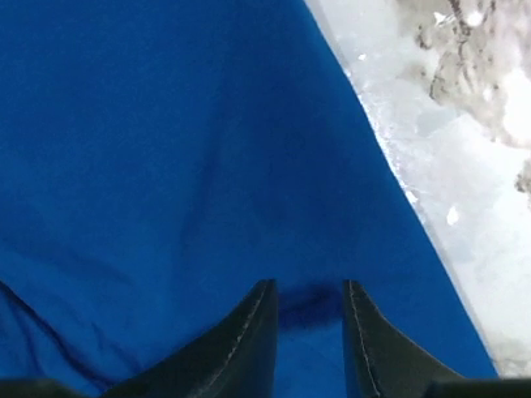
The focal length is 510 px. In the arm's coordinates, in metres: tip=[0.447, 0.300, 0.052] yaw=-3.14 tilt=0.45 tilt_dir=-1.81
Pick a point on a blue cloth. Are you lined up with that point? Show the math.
Blue cloth: pixel (141, 140)
Where the gripper would land: (302, 253)
Error right in the image: about -0.046 m
Error up in the image: about 0.041 m
Image right, in the arm's axes = (cos(yaw), sin(yaw)) = (cos(-3.14), sin(-3.14)) = (-1.000, -0.002)
Image up, in the arm's axes = (-sin(yaw), cos(yaw)) = (0.002, -1.000)
Move = error right * image right + error up * image up = -0.046 * (-1.000, -0.002) + 0.041 * (0.002, -1.000) = (0.046, -0.041) m
Target = tip + move = (0.447, 0.300) + (0.046, -0.041) = (0.493, 0.259) m
Length of the move = sqrt(0.046^2 + (-0.041)^2) = 0.062 m
Lined up (within 0.02 m)? 0.062 >= 0.02, so no
